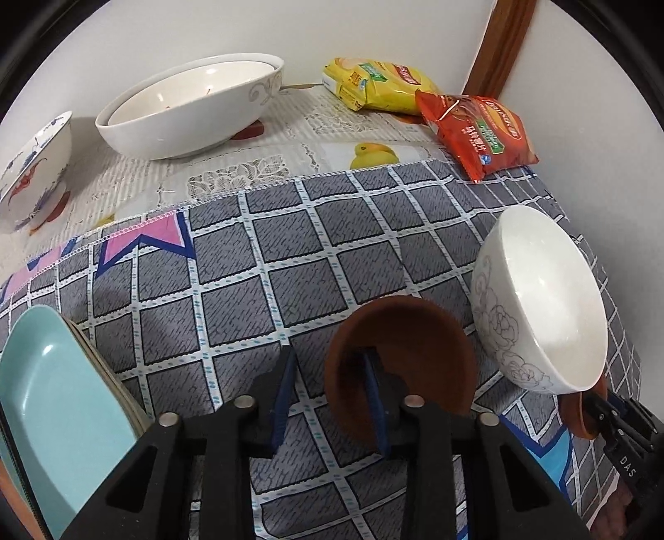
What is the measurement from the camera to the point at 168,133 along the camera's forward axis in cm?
13.5

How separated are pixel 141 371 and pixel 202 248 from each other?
84 millimetres

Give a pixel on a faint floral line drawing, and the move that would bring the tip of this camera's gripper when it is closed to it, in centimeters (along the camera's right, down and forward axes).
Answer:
(504, 325), offset (8.3, -1.7, -3.2)

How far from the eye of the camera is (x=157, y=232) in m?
0.143

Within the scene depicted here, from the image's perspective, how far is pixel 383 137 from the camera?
0.233m

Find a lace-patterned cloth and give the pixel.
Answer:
(232, 178)

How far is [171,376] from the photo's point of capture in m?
0.109

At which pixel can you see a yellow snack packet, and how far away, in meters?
(373, 85), 0.219 meters

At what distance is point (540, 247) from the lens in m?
0.137

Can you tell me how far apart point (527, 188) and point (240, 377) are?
0.384 meters

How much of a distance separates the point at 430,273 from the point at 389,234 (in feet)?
0.122

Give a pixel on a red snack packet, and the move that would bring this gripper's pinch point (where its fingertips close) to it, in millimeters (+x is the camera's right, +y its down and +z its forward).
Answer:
(477, 129), offset (151, -196, 57)

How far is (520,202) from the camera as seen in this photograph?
8.93 inches

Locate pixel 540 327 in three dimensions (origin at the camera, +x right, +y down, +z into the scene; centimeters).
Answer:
(16.1, 2.9, 14.2)

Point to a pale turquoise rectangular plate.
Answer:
(53, 398)

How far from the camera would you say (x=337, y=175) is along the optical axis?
0.184 metres

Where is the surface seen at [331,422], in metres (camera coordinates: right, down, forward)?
(0.002, 0.065, 0.113)

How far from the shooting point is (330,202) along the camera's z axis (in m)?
0.171

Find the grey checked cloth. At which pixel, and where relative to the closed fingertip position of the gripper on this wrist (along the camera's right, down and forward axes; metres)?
[290, 249], offset (-0.022, -0.058, 0.021)

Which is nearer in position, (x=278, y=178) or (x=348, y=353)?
(x=348, y=353)

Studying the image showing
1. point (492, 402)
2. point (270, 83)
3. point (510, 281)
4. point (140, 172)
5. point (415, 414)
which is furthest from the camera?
point (140, 172)

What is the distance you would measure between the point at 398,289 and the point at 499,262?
6.3cm

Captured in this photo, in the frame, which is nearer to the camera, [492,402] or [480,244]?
[492,402]
